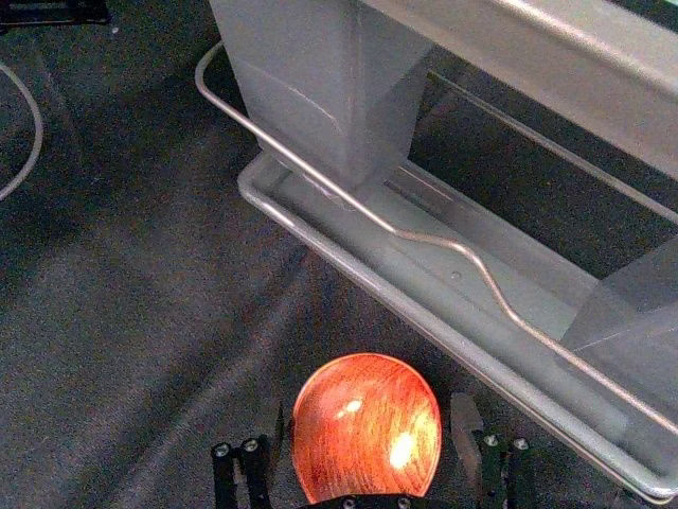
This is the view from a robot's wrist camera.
How long would a straight line from point [225, 469] to point [50, 411] be? Answer in m. Tell me briefly. -> Straight line: 0.124 metres.
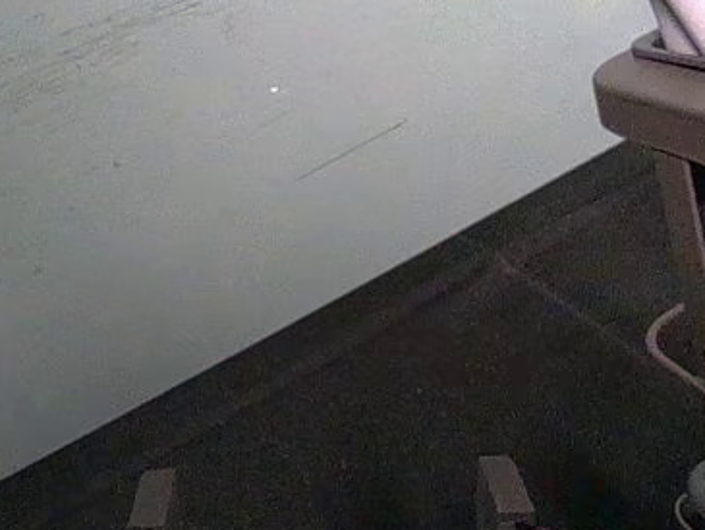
How long would a straight line from point [313, 364] to point [582, 264] be? Answer in m. Tell me briefly. -> Straight line: 0.147 metres.
